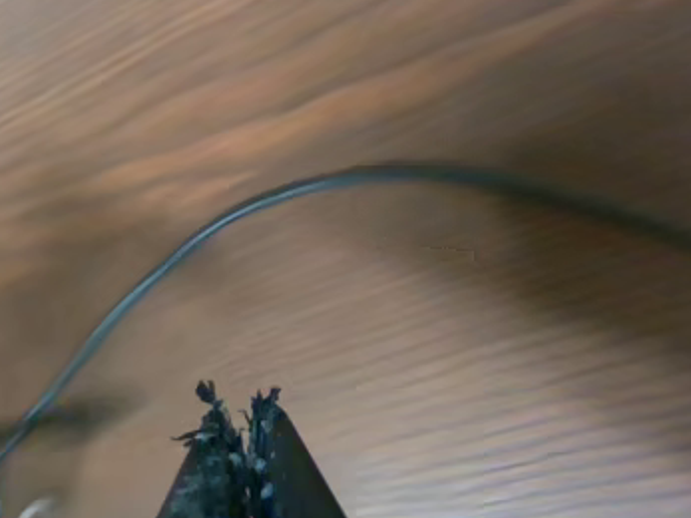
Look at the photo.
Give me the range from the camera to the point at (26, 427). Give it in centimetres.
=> 26.8 centimetres
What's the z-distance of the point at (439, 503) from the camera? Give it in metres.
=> 0.214 metres
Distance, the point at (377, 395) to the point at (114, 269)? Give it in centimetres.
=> 12.4 centimetres
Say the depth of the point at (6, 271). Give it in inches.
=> 11.3 inches
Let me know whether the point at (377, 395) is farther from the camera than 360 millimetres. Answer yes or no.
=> No
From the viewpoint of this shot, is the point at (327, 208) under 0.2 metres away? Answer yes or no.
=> No
